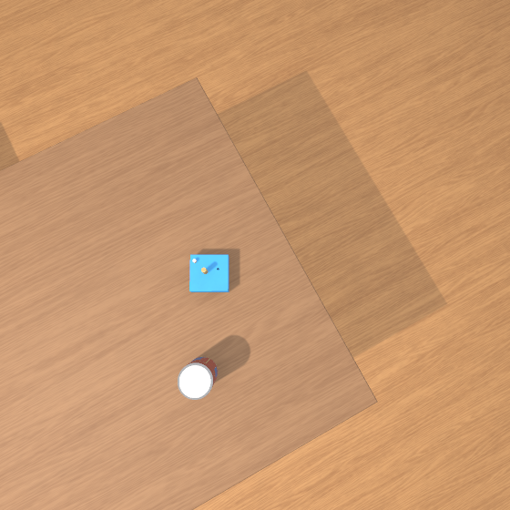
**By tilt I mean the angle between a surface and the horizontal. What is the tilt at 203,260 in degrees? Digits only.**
0

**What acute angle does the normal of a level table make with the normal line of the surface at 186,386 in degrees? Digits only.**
1

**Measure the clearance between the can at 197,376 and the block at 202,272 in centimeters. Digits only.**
13.8

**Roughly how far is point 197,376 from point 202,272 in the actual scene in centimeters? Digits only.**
21.6

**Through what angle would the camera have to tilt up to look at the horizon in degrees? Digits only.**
81

